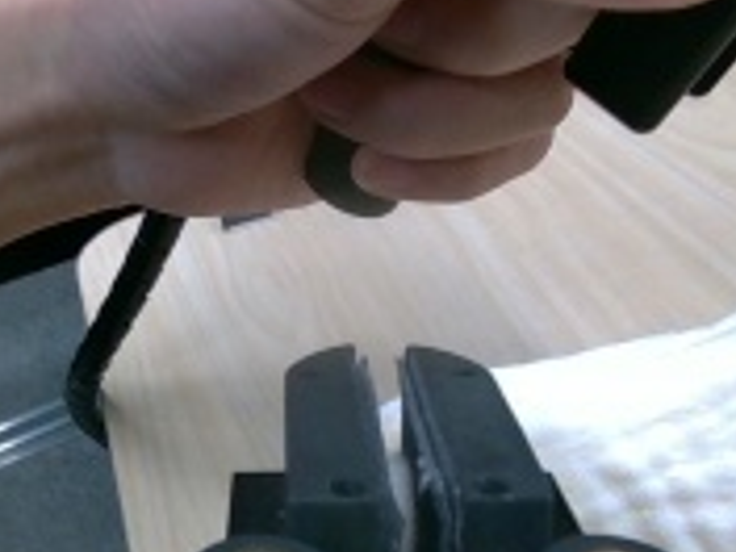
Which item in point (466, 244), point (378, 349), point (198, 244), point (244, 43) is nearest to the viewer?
point (244, 43)

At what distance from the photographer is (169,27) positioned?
155mm

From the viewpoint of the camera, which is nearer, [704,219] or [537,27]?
[537,27]

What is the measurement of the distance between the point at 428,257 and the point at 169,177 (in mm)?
155

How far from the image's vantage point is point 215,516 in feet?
0.85

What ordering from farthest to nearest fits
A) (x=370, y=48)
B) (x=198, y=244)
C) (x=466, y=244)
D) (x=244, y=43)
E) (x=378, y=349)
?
(x=198, y=244)
(x=466, y=244)
(x=378, y=349)
(x=370, y=48)
(x=244, y=43)

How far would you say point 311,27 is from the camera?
0.15m

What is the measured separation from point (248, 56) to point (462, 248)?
187 millimetres

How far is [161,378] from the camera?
12.25 inches

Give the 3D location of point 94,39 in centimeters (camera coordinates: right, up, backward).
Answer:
(-5.0, 4.3, -16.7)

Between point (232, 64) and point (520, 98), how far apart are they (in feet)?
0.18

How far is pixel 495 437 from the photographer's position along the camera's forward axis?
8.7 centimetres

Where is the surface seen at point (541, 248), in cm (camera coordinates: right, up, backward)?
(6.0, 0.9, -32.5)

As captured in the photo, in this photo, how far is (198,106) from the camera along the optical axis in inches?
6.68

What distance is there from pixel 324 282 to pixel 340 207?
122 mm

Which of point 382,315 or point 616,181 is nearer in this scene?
point 382,315

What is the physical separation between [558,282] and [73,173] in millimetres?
170

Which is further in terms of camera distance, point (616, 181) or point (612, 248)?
point (616, 181)

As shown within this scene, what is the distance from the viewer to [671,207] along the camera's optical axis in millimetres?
328

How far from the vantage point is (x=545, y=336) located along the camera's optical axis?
29.0 cm

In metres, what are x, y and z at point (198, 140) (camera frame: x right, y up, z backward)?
(-0.035, 0.027, -0.187)

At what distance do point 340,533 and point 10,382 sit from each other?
146.2cm

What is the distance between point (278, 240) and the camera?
1.183ft
